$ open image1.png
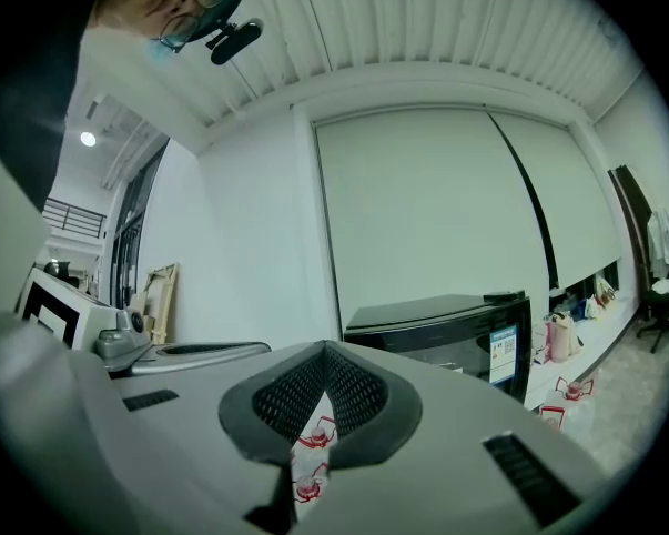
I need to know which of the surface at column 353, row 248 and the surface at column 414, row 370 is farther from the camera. The surface at column 353, row 248 is deeper.
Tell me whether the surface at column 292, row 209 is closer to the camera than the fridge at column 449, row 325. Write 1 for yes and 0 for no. 0
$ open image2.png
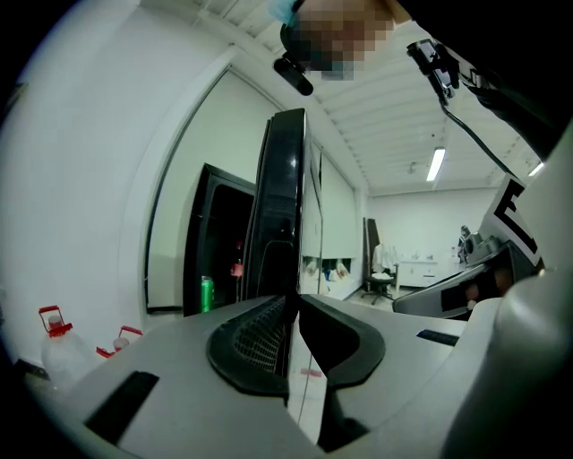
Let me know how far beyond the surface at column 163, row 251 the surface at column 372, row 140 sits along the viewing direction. 166.0 cm behind.
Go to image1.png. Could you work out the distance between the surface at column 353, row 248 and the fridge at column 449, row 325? 81.9 cm or so.
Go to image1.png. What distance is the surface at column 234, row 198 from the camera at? 109.2 cm.
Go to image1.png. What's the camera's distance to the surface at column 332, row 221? About 109.0 cm from the camera.
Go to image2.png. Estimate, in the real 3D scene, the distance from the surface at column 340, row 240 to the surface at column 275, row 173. I'd say 279.4 cm.
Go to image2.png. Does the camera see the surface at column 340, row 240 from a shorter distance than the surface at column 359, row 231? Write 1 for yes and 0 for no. 1
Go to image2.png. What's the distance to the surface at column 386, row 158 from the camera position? I'd say 271.1 cm.
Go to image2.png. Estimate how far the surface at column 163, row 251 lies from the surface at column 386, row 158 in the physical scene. Somewhere around 423.8 cm.
